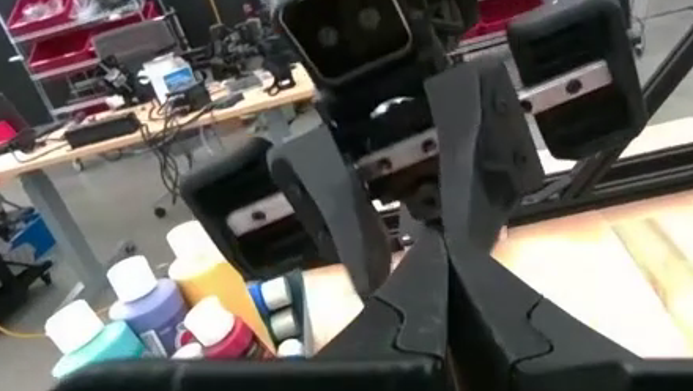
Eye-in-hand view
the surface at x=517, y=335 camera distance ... 2.5 inches
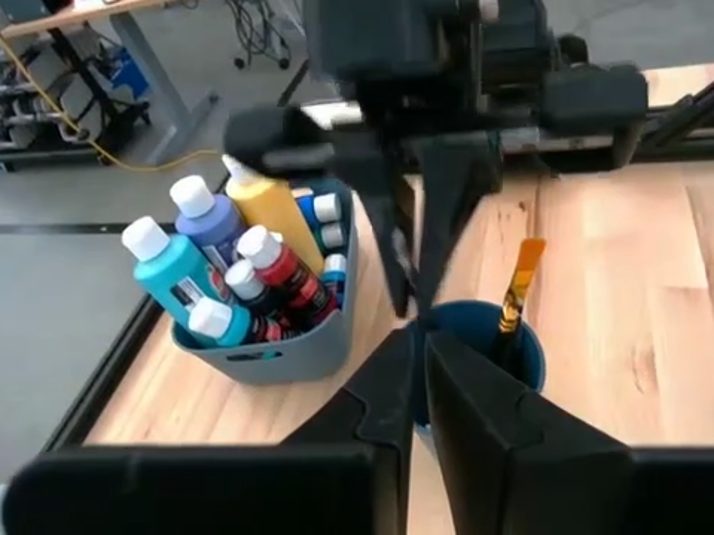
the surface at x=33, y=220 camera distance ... 101.3 inches
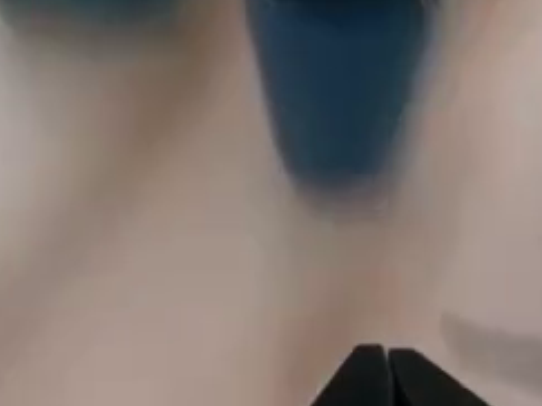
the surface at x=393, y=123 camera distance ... 12.1 inches
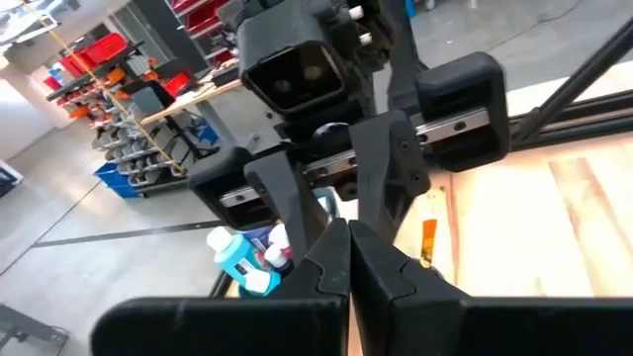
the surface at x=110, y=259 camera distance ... 106.8 inches
